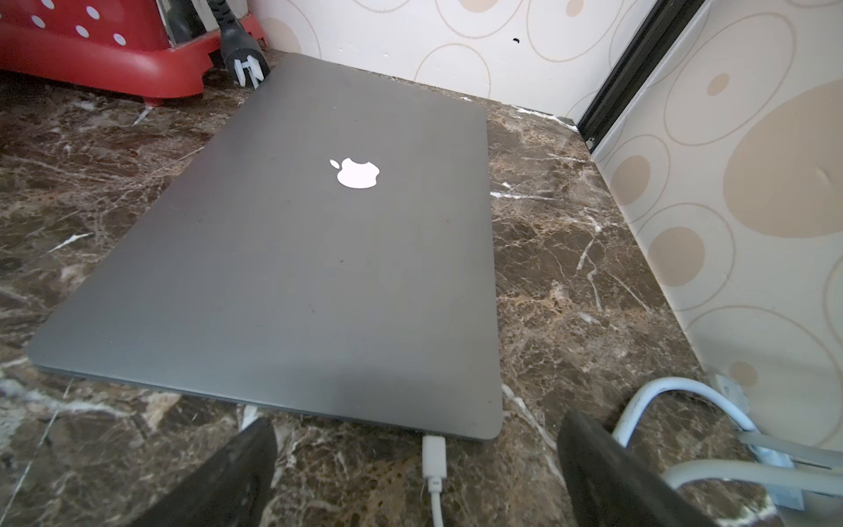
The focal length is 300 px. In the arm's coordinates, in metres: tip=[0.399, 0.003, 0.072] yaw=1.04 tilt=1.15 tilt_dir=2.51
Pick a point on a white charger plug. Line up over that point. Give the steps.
White charger plug: pixel (434, 449)
Spot straight below the gripper: (394, 457)
Error right in the picture ~ 0.016 m
Error up in the picture ~ 0.002 m
Picture right, in the arm's axes = (cos(yaw), sin(yaw)) = (cos(1.04), sin(1.04)) = (0.506, 0.862)
Picture up, in the arm's axes = (-sin(yaw), cos(yaw)) = (-0.862, 0.506)
Move = error right * picture right + error up * picture up = 0.016 * (0.506, 0.862) + 0.002 * (-0.862, 0.506) = (0.006, 0.015) m
New position = tip + move = (0.399, 0.003) + (0.006, 0.015) = (0.405, 0.018) m
Length of the move = sqrt(0.006**2 + 0.015**2) = 0.016 m
Lined up already (within 0.02 m)? 0.016 < 0.02, so yes
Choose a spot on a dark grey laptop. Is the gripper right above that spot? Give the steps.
Dark grey laptop: pixel (296, 255)
Spot straight below the gripper: (394, 457)
Error right in the picture ~ -0.067 m
Error up in the picture ~ 0.090 m
Picture right, in the arm's axes = (cos(yaw), sin(yaw)) = (cos(1.04), sin(1.04)) = (0.506, 0.862)
Picture up, in the arm's axes = (-sin(yaw), cos(yaw)) = (-0.862, 0.506)
Move = error right * picture right + error up * picture up = -0.067 * (0.506, 0.862) + 0.090 * (-0.862, 0.506) = (-0.111, -0.012) m
New position = tip + move = (0.399, 0.003) + (-0.111, -0.012) = (0.288, -0.009) m
Length of the move = sqrt((-0.111)**2 + (-0.012)**2) = 0.112 m
Lined up (within 0.02 m)? 0.112 >= 0.02, so no
